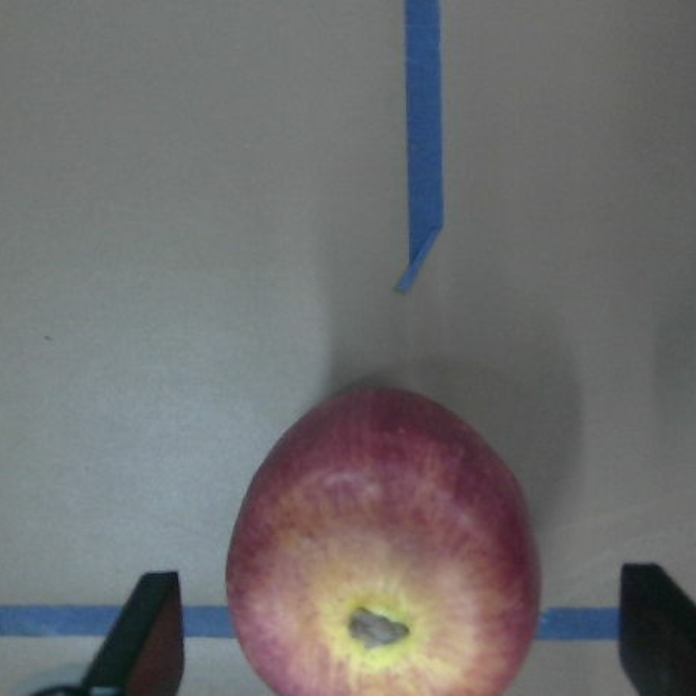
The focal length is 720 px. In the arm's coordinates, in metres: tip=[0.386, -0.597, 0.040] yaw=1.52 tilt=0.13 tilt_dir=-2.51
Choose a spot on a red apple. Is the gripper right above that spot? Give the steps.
Red apple: pixel (382, 568)
Going straight down, the gripper lands at: (395, 583)
Error right in the image ≈ -0.003 m
Error up in the image ≈ 0.006 m
Image right, in the arm's axes = (cos(yaw), sin(yaw)) = (cos(1.52), sin(1.52)) = (0.051, 0.999)
Image up, in the arm's axes = (-sin(yaw), cos(yaw)) = (-0.999, 0.051)
Move = error right × image right + error up × image up = -0.003 × (0.051, 0.999) + 0.006 × (-0.999, 0.051) = (-0.006, -0.003) m
New position = tip + move = (0.386, -0.597) + (-0.006, -0.003) = (0.380, -0.600) m
Length of the move = √((-0.006)² + (-0.003)²) = 0.007 m
Lined up (within 0.02 m)? 0.007 < 0.02, so yes
